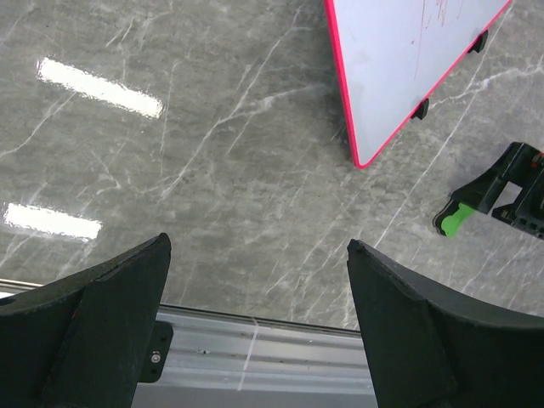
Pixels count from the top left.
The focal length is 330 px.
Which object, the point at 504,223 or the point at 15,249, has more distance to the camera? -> The point at 504,223 is the farther one.
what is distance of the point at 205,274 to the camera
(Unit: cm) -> Roughly 39.9cm.
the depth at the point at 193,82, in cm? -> The point at 193,82 sits about 36.4cm away.
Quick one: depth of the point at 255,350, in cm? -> The depth is 43.6cm.
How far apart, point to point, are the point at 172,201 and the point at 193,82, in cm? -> It comes to 13.3cm.
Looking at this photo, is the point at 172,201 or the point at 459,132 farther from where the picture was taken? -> My answer is the point at 459,132.
